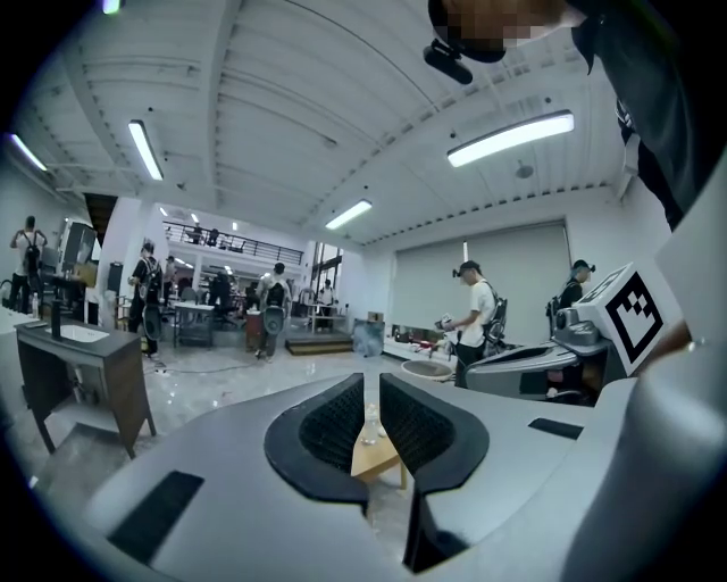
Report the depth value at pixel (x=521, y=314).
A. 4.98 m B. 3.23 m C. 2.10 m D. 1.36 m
C
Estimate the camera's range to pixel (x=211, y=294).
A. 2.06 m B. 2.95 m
B
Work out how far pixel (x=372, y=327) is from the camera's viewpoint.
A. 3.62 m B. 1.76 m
A
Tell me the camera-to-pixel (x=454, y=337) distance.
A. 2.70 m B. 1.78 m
A
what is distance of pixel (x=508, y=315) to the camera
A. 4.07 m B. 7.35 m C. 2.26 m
C
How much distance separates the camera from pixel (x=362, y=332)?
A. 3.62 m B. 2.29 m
A
